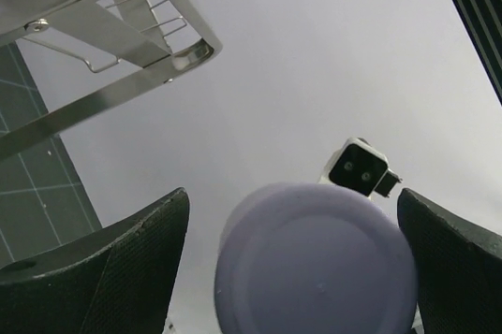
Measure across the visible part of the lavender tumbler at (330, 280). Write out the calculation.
Physical size ≈ 5.9 cm
Endpoints: (215, 280), (416, 280)
Size in the image = 416 − 215 = 201 px
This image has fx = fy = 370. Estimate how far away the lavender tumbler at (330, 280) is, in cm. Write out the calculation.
Depth = focal length × physical size / size in the image = 370 × 5.9 / 201 = 10.9 cm
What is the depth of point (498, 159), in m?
0.85
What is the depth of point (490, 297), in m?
0.08
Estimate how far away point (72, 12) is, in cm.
19.3
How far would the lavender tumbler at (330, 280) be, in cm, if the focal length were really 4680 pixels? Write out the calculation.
Depth = focal length × physical size / size in the image = 4680 × 5.9 / 201 = 137.4 cm
